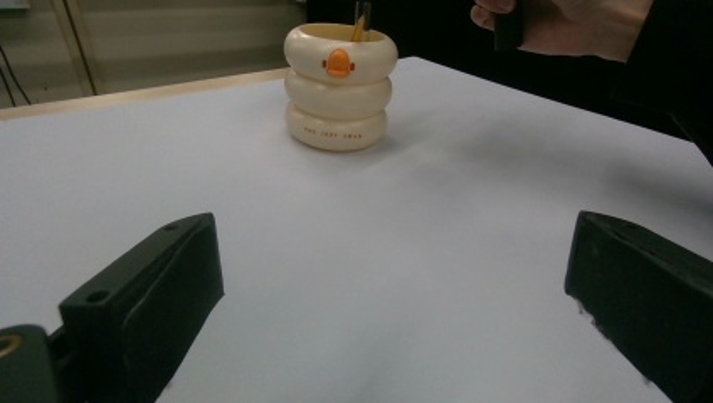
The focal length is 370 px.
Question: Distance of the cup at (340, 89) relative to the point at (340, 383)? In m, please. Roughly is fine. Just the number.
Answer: 0.23

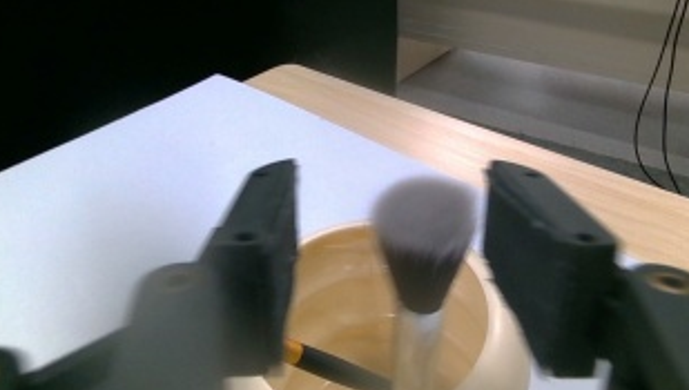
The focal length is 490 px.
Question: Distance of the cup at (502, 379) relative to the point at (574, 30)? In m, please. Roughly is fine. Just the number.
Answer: 1.41

